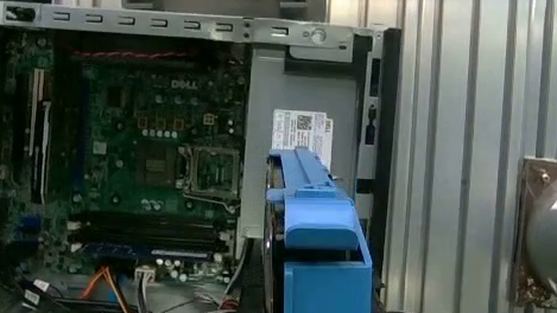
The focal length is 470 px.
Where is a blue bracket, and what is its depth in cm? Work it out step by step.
Position in the image: (328, 293)
Edge pixels: (284, 265), (369, 257)
Apparent span = √((369 − 284)² + (265 − 257)²) = 85 px
Actual span ≈ 2.1 cm
Depth = focal length × actual span ÷ apparent span = 470 × 2.1 ÷ 85 = 11.6 cm
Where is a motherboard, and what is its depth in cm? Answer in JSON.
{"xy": [125, 135], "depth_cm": 47.5}
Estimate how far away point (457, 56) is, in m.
0.498
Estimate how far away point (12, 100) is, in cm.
47.0
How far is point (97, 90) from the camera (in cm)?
47.4
